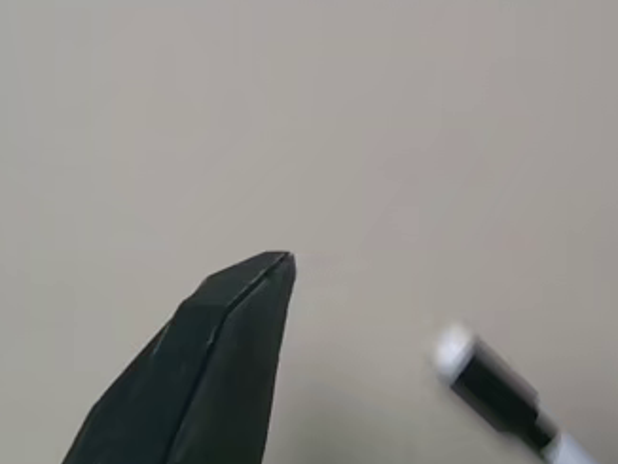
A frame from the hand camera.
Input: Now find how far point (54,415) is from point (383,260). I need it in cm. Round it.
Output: 9 cm.
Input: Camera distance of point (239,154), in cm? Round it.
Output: 21 cm.
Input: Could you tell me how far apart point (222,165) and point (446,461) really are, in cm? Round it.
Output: 10 cm.
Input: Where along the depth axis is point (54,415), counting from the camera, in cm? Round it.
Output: 18 cm.
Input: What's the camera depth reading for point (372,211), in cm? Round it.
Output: 21 cm.
